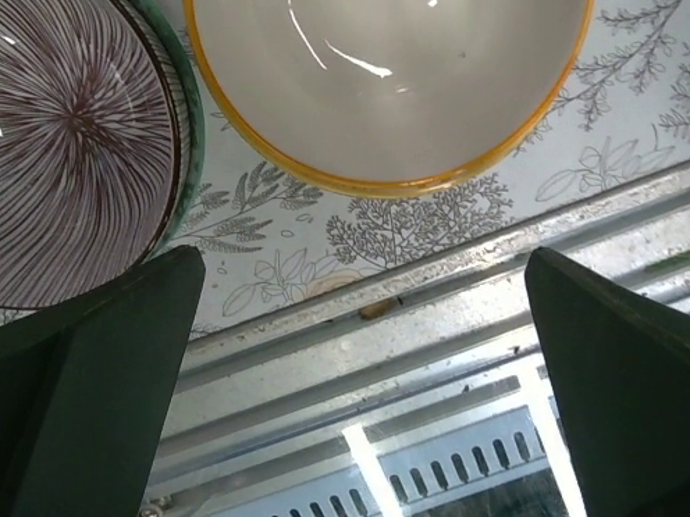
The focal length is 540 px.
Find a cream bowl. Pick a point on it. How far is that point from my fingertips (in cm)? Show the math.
Where the fingertips would meet: pixel (362, 261), depth ≈ 14.9 cm
Cream bowl: pixel (390, 4), depth ≈ 21.6 cm
Ahead = object depth - fingertip depth = 21.6 - 14.9 = 6.7 cm
Right of the fingertips ≈ 0.9 cm
Down from the fingertips ≈ -9.5 cm
Distance = sqrt(ahead^2 + right^2 + down^2) = sqrt(6.7^2 + 0.9^2 + (-9.5)^2) = 11.7 cm
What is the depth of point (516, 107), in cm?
16.6
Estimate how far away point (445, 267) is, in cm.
24.6
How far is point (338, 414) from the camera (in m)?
0.262
